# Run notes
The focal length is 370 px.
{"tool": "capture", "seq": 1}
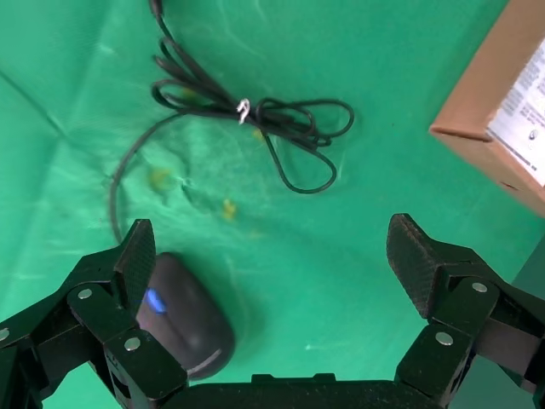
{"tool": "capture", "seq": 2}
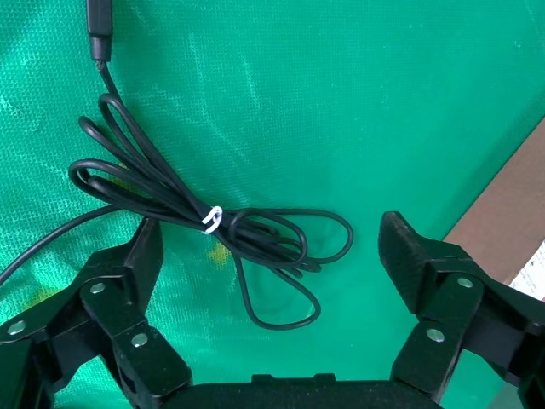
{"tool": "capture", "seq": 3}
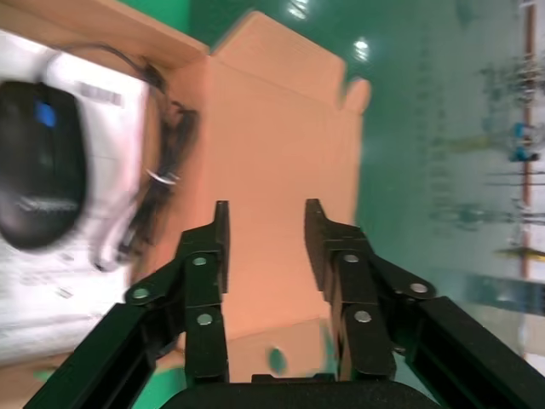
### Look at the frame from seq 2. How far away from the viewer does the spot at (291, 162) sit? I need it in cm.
18.2 cm.

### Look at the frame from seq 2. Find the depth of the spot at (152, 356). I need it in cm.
7.7 cm.

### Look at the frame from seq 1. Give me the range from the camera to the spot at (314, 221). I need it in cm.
29.2 cm.

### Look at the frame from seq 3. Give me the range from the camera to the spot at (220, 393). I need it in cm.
7.2 cm.

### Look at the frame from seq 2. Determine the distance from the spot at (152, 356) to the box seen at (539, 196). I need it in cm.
23.9 cm.

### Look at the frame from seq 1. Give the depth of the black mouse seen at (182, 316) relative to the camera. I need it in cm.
24.9 cm.

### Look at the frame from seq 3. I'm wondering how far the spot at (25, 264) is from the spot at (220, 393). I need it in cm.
22.7 cm.

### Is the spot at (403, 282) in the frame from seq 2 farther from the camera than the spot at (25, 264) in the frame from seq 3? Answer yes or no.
No.

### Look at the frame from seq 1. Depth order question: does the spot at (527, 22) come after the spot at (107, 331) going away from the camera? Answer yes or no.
Yes.

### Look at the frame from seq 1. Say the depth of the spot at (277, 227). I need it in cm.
28.0 cm.

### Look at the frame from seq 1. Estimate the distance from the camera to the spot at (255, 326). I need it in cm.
30.4 cm.

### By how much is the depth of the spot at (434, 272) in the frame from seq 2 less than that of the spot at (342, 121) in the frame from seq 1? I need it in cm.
15.6 cm.

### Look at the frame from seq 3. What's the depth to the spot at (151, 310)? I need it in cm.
10.4 cm.

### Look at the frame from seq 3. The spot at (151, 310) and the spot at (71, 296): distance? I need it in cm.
19.6 cm.

